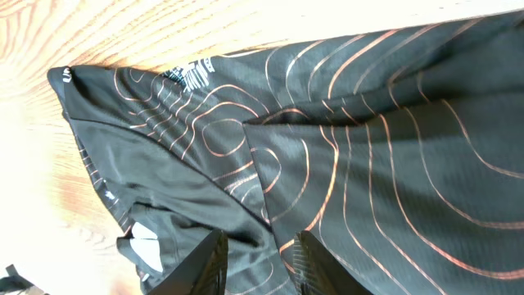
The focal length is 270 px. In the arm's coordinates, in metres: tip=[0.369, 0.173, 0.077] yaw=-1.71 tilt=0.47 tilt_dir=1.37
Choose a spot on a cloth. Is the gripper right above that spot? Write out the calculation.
Cloth: at (372, 119)
Where the gripper would land: (312, 170)
Offset right in the image ≈ 0.025 m
Offset up in the image ≈ 0.031 m
Image right, in the arm's axes = (cos(yaw), sin(yaw)) = (cos(-1.71), sin(-1.71)) = (-0.139, -0.990)
Image up, in the arm's axes = (-sin(yaw), cos(yaw)) = (0.990, -0.139)
Move = offset right · image right + offset up · image up = 0.025 · (-0.139, -0.990) + 0.031 · (0.990, -0.139) = (0.027, -0.029) m
New position = tip + move = (0.369, 0.173) + (0.027, -0.029) = (0.396, 0.144) m
Distance to move = √(0.027² + (-0.029)²) = 0.040 m
Lined up (within 0.02 m)? 0.040 ≥ 0.02, so no
